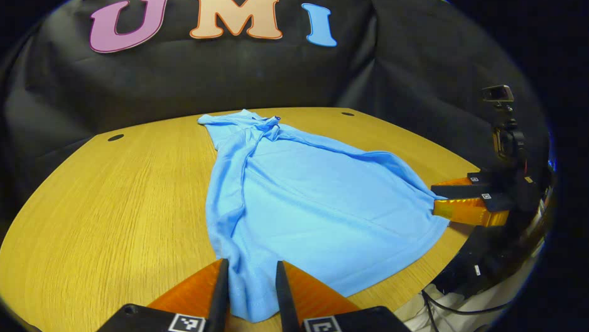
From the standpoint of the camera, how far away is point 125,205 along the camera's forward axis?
17.9cm

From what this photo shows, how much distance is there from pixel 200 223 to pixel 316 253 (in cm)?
11.9

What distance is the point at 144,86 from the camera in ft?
1.57

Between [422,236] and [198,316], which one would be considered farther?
[422,236]

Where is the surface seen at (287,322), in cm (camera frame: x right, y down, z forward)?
(0.2, 8.2, 6.7)

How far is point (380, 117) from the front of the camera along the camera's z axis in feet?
3.11

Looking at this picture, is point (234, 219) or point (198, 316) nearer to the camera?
point (198, 316)

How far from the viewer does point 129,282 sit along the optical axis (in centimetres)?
9.4

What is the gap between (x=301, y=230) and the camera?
187mm

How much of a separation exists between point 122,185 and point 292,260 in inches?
10.59

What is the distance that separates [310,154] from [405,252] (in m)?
0.24

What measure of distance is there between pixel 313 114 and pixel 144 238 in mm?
668

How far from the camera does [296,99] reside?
31.47 inches

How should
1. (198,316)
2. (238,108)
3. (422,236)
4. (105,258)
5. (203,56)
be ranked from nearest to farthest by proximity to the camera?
(198,316) → (105,258) → (422,236) → (203,56) → (238,108)

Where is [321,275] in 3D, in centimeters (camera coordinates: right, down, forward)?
(2.6, 9.9, 14.0)

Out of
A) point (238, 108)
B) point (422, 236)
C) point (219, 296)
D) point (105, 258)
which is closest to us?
point (219, 296)

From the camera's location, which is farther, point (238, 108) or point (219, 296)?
point (238, 108)

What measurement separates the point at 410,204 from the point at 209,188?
0.27m

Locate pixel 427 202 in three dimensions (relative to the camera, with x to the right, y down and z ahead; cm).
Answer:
(19.9, 5.1, 24.5)

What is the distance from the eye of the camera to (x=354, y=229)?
192 mm

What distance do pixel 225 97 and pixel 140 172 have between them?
494 millimetres

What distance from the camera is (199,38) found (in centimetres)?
49.4

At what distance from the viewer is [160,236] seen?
0.15 metres
